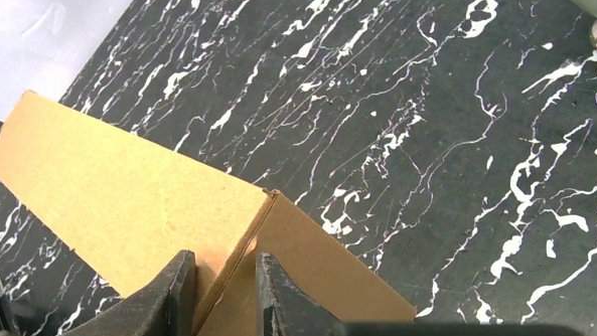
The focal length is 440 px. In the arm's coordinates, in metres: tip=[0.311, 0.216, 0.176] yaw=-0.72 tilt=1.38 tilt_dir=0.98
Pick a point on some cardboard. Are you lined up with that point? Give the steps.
Cardboard: pixel (133, 203)
Where the gripper would land if lowered straight down: (225, 262)
Error right in the picture ≈ -0.047 m
Error up in the picture ≈ 0.036 m
Picture right, in the arm's axes = (cos(yaw), sin(yaw)) = (cos(-0.72), sin(-0.72)) = (0.752, -0.659)
Picture up, in the arm's axes = (-sin(yaw), cos(yaw)) = (0.659, 0.752)
Move = error right × picture right + error up × picture up = -0.047 × (0.752, -0.659) + 0.036 × (0.659, 0.752) = (-0.012, 0.058) m
Goal = tip + move = (0.311, 0.216) + (-0.012, 0.058) = (0.299, 0.274) m
Length of the move = √((-0.012)² + 0.058²) = 0.059 m
Lined up (within 0.02 m)? 0.059 ≥ 0.02, so no
